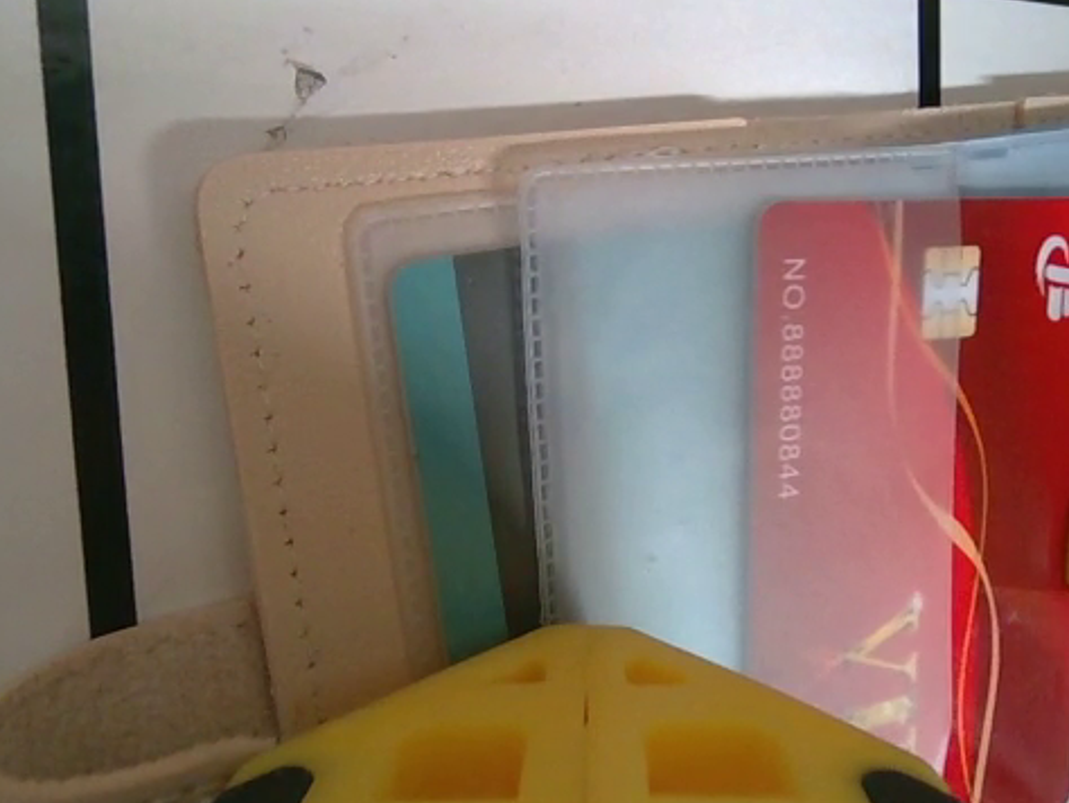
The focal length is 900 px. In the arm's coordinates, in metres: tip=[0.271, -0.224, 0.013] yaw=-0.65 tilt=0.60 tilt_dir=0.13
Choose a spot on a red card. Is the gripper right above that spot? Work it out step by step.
Red card: pixel (1027, 452)
Spot straight below the gripper: (562, 650)
Error right in the picture ≈ 0.060 m
Error up in the picture ≈ 0.020 m
Picture right, in the arm's axes = (cos(yaw), sin(yaw)) = (cos(-0.65), sin(-0.65)) = (0.796, -0.605)
Picture up, in the arm's axes = (-sin(yaw), cos(yaw)) = (0.605, 0.796)
Move = error right × picture right + error up × picture up = 0.060 × (0.796, -0.605) + 0.020 × (0.605, 0.796) = (0.060, -0.020) m
New position = tip + move = (0.271, -0.224) + (0.060, -0.020) = (0.331, -0.244) m
Distance to move = √(0.060² + (-0.020)²) = 0.063 m
Lined up (within 0.02 m)? 0.063 ≥ 0.02, so no
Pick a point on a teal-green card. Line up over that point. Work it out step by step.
Teal-green card: pixel (447, 452)
Spot straight below the gripper: (562, 650)
Error right in the picture ≈ -0.015 m
Error up in the picture ≈ 0.025 m
Picture right, in the arm's axes = (cos(yaw), sin(yaw)) = (cos(-0.65), sin(-0.65)) = (0.796, -0.605)
Picture up, in the arm's axes = (-sin(yaw), cos(yaw)) = (0.605, 0.796)
Move = error right × picture right + error up × picture up = -0.015 × (0.796, -0.605) + 0.025 × (0.605, 0.796) = (0.003, 0.029) m
New position = tip + move = (0.271, -0.224) + (0.003, 0.029) = (0.274, -0.195) m
Distance to move = √(0.003² + 0.029²) = 0.029 m
Already lined up (within 0.02 m)? 0.029 ≥ 0.02, so no
